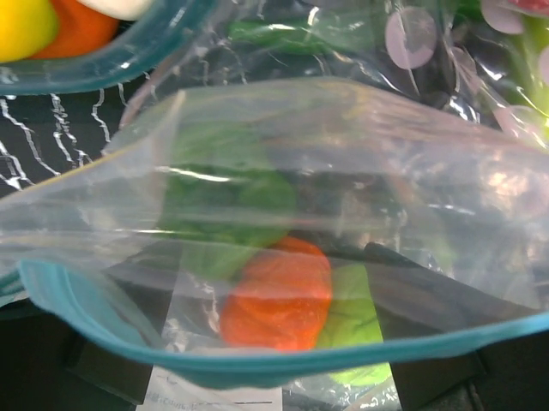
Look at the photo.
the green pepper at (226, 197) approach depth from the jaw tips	2.2 inches
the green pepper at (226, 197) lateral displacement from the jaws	Left: 1.1 inches
